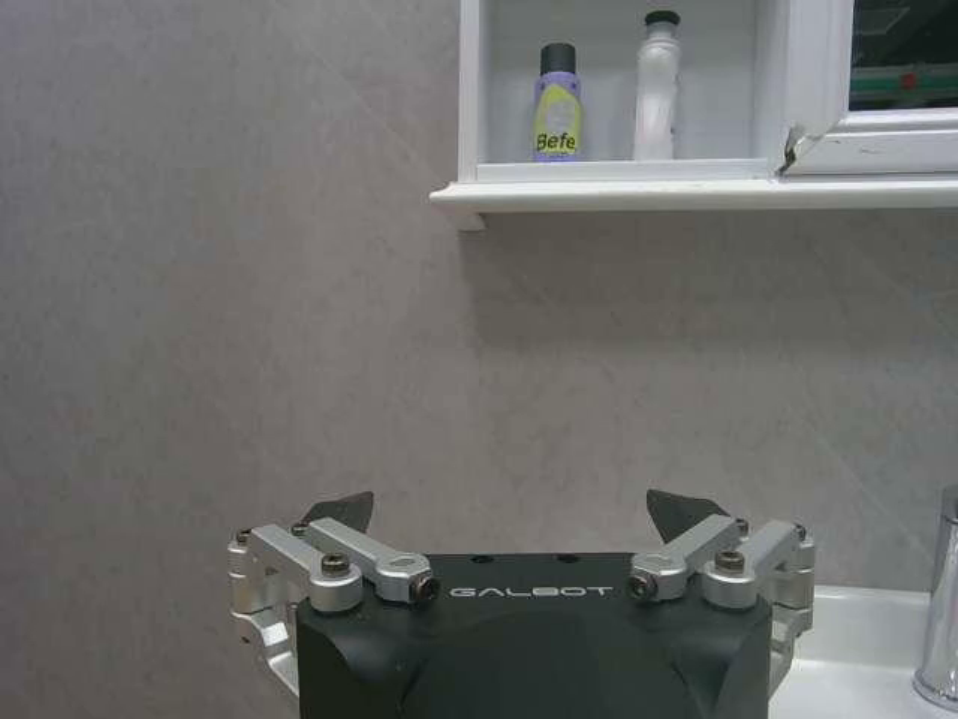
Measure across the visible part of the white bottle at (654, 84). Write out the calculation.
Actual size ≈ 3.5 cm
Edge pixels: (638, 84), (677, 86)
Apparent size = √((677 − 638)² + (86 − 84)²) = 39 px
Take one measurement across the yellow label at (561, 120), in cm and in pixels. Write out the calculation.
Actual size ≈ 4.3 cm
Edge pixels: (535, 120), (581, 120)
Apparent size = 581 − 535 = 46 px
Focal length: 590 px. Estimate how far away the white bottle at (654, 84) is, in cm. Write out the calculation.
Depth = focal length × actual size / apparent size = 590 × 3.5 / 39 = 52.9 cm
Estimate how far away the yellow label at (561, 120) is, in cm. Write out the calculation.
Depth = focal length × actual size / apparent size = 590 × 4.3 / 46 = 55.2 cm
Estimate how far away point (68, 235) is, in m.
0.698
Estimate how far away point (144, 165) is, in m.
0.682
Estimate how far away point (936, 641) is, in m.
0.520
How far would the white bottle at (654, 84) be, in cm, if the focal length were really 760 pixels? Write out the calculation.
Depth = focal length × actual size / apparent size = 760 × 3.5 / 39 = 68.2 cm
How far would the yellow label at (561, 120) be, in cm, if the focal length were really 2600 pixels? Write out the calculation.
Depth = focal length × actual size / apparent size = 2600 × 4.3 / 46 = 243.0 cm
